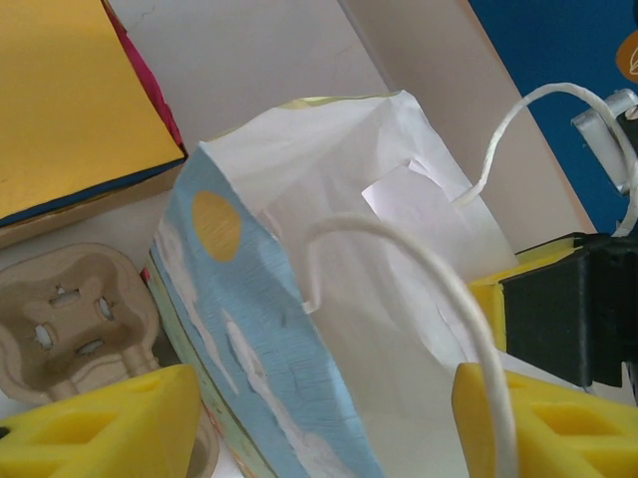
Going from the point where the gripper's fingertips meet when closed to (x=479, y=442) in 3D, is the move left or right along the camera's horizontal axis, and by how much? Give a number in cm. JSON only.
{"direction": "right", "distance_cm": 3.1}

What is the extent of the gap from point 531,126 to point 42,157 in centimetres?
56.4

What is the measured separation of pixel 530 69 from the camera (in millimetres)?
504

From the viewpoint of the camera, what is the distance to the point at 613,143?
16.3cm

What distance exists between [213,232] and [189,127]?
0.30 metres

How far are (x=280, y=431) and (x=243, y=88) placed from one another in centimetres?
39.8

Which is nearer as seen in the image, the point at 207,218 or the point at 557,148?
the point at 207,218

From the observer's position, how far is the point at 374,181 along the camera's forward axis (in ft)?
0.79

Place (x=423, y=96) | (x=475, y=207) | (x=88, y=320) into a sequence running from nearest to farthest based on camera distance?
(x=475, y=207) < (x=88, y=320) < (x=423, y=96)

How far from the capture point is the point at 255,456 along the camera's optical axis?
0.25 meters

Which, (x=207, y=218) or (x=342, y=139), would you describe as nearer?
(x=207, y=218)

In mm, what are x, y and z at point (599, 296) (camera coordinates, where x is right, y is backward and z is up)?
(119, -165, -25)

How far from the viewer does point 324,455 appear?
0.16m

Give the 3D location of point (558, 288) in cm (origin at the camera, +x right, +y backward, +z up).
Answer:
(10.4, -16.8, -2.2)

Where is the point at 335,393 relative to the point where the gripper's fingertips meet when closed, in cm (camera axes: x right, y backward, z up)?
(0.4, -4.4, -2.0)

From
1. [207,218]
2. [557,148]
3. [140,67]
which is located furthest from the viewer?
[557,148]

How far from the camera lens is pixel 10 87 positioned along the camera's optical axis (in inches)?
11.91

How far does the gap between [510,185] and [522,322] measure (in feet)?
1.54

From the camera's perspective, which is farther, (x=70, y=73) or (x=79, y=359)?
(x=70, y=73)

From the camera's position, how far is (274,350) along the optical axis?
158 millimetres

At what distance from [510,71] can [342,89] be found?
22.7 centimetres

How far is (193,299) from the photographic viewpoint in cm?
20.0

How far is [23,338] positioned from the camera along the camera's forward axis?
0.28m

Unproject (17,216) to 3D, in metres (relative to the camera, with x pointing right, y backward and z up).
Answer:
(-0.221, -0.284, 0.016)

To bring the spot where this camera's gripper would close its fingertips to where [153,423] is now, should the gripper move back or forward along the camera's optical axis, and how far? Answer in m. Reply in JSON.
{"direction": "back", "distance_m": 0.023}

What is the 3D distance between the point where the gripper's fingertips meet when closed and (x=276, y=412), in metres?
0.10

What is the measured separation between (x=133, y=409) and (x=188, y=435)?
0.93 inches
